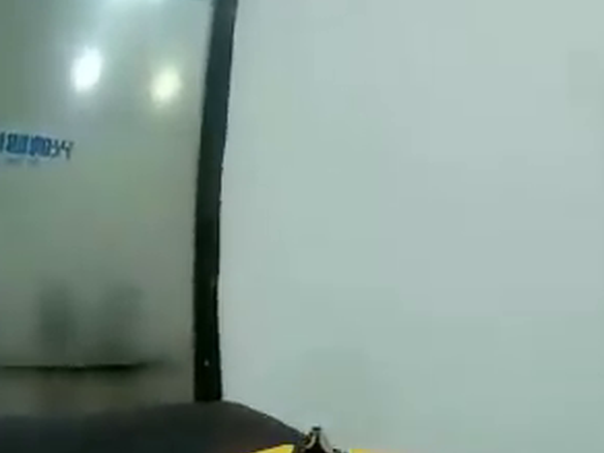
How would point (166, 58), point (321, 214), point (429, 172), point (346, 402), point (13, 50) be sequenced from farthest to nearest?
point (166, 58) > point (13, 50) > point (321, 214) > point (346, 402) > point (429, 172)

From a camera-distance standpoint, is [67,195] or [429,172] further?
[67,195]

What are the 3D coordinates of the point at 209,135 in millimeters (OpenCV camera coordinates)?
(-223, -221, 1033)

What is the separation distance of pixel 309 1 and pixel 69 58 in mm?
550

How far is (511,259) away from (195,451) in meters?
0.522

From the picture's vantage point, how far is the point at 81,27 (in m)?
0.866

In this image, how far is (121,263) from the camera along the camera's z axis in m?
0.906

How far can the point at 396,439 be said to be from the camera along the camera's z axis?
524 mm

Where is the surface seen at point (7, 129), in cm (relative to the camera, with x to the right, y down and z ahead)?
(-62.7, -21.3, 76.5)

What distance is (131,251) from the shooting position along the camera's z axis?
0.922 meters

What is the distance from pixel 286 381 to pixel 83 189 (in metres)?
0.583

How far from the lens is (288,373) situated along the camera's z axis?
0.736 meters

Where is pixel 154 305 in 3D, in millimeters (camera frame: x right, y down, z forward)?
(-335, 174, 942)

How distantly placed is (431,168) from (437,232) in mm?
80

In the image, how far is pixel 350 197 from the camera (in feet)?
2.088

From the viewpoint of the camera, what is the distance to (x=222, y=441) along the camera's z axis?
64.5cm

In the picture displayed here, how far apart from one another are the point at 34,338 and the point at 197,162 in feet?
1.819

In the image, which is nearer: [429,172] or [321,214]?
[429,172]

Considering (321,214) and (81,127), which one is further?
(81,127)

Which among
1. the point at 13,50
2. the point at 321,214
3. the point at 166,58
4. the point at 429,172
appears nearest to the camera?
the point at 429,172

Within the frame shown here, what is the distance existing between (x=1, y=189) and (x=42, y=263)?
0.182m

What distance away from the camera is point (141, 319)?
92.3 centimetres

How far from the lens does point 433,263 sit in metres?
0.505
